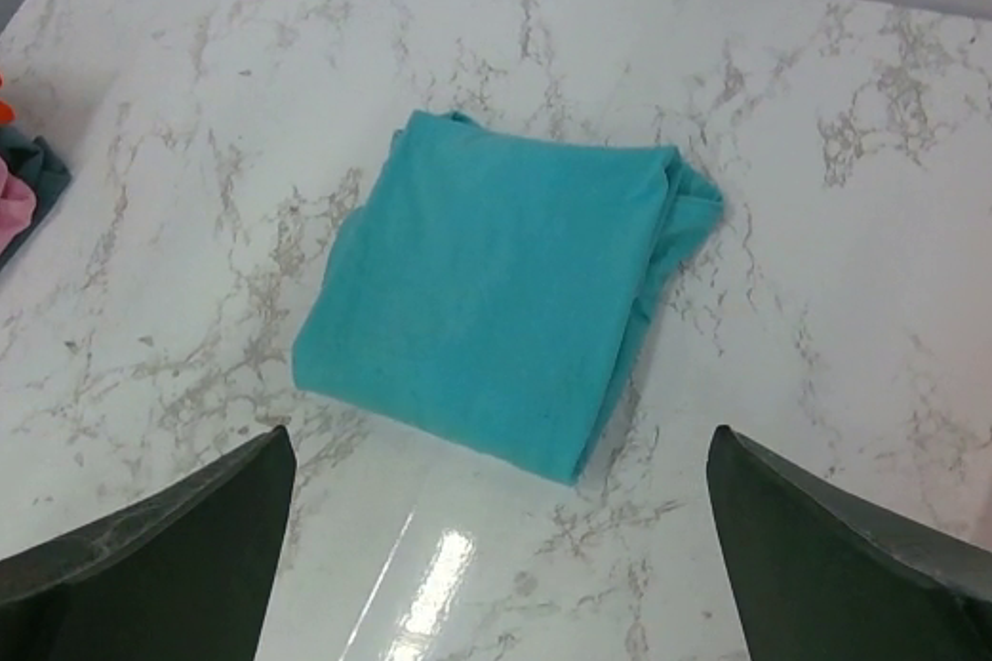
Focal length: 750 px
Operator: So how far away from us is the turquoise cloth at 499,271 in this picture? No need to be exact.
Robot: 17 inches.
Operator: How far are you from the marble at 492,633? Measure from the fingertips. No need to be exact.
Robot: 11 inches.
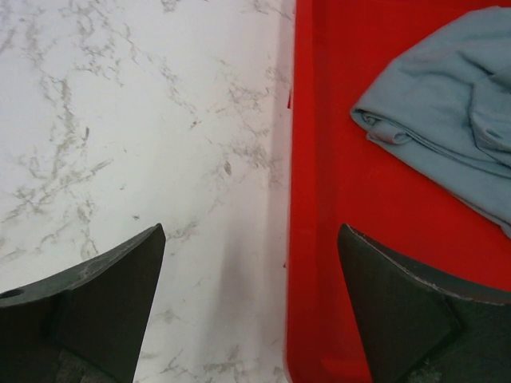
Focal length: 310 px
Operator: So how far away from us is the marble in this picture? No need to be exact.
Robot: 11 inches.
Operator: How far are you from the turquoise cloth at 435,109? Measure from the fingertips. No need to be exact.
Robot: 9 inches.
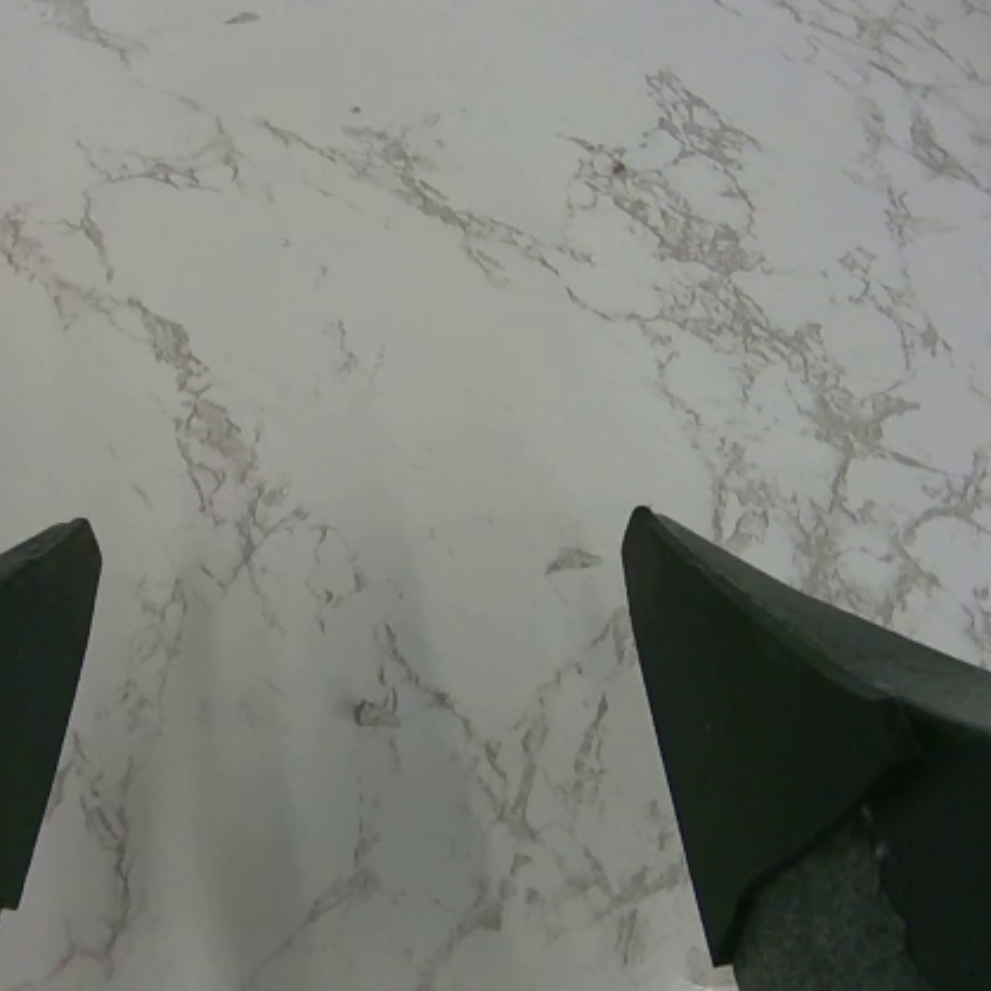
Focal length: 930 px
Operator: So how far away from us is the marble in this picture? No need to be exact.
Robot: 11 inches.
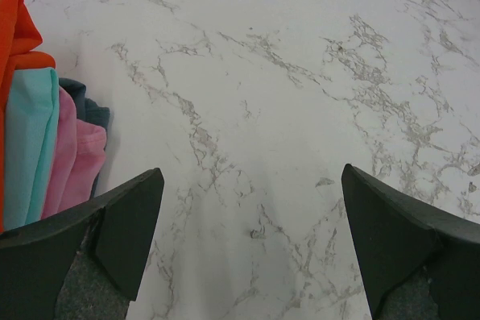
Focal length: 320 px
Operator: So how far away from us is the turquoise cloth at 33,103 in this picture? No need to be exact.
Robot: 7 inches.
